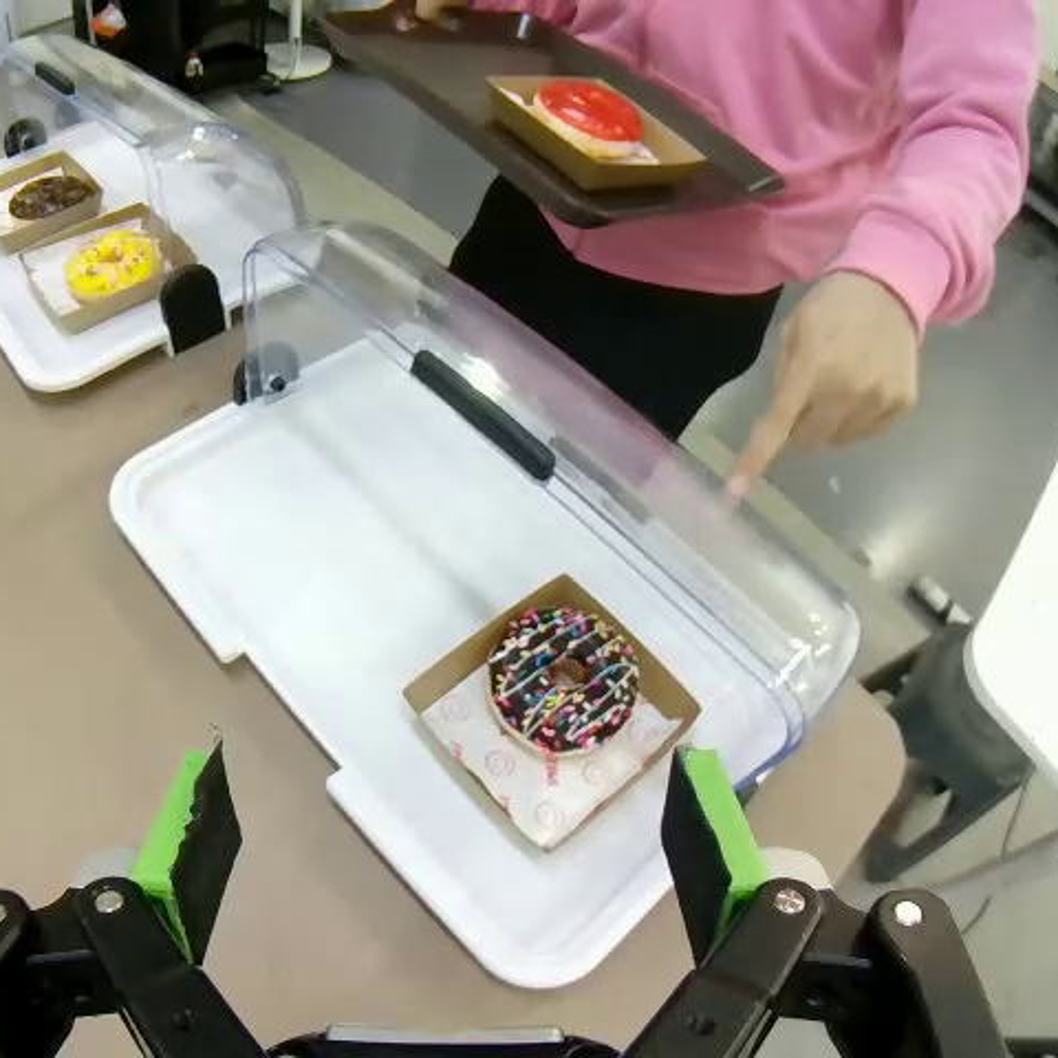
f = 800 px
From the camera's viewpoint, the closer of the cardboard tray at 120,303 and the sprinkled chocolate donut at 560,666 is the sprinkled chocolate donut.
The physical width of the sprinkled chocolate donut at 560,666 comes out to 9.2cm.
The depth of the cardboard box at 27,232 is 71.3cm.
